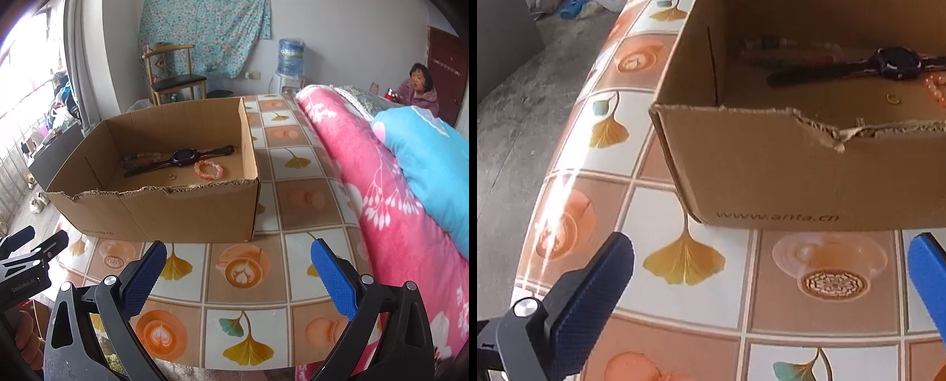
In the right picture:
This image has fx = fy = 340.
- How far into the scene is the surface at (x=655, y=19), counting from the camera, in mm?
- 388 mm
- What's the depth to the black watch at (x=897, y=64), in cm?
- 27.7 cm
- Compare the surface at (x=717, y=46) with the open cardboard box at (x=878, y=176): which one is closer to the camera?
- the open cardboard box at (x=878, y=176)
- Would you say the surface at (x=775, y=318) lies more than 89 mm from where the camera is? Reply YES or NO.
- YES
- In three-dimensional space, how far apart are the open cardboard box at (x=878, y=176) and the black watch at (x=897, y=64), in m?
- 0.190 m
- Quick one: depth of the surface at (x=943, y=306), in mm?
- 77 mm
